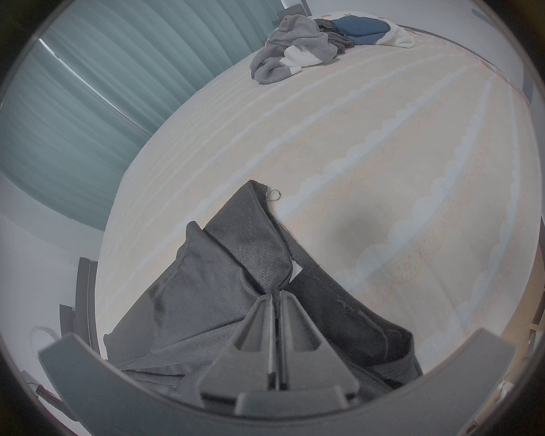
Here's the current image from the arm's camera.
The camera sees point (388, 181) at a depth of 10 cm.
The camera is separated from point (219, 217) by 13 cm.
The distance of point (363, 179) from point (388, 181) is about 2 cm.
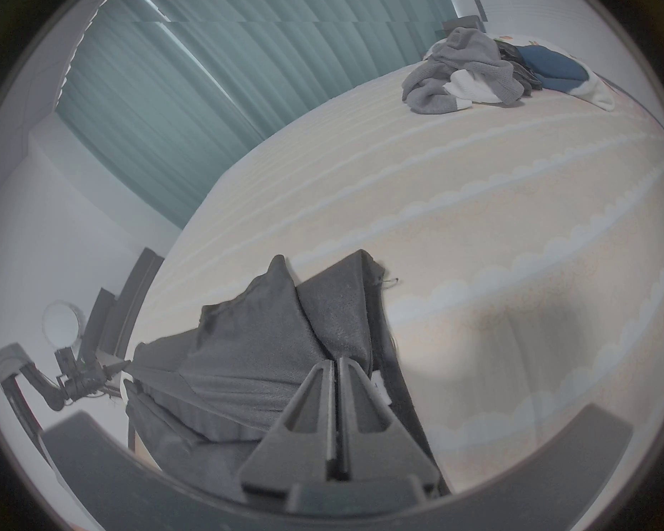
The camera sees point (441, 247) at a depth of 12 cm.
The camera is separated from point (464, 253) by 11 cm.
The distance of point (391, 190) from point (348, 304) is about 12 cm.
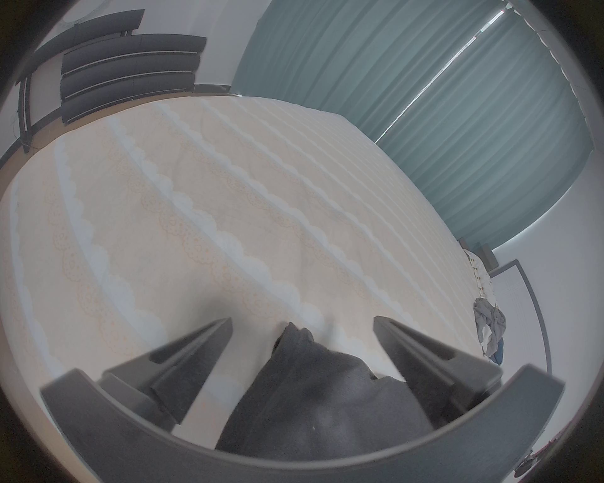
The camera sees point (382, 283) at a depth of 20 cm.
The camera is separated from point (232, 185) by 15 cm.
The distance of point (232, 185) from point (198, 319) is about 13 cm.
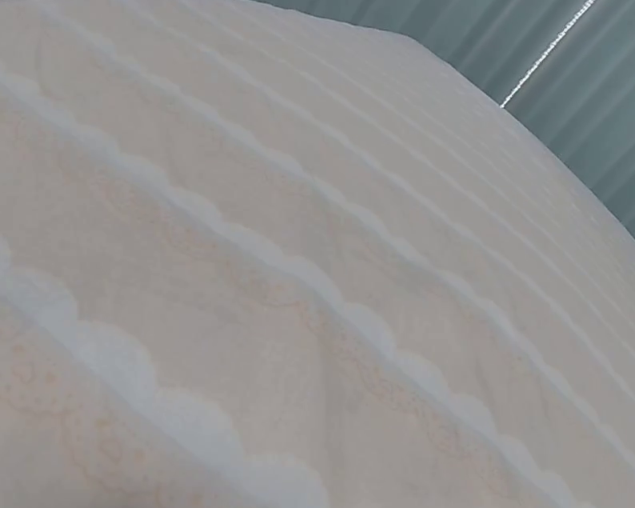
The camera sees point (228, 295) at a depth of 14 cm.
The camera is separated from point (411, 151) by 36 cm.
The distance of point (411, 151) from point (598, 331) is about 22 cm.
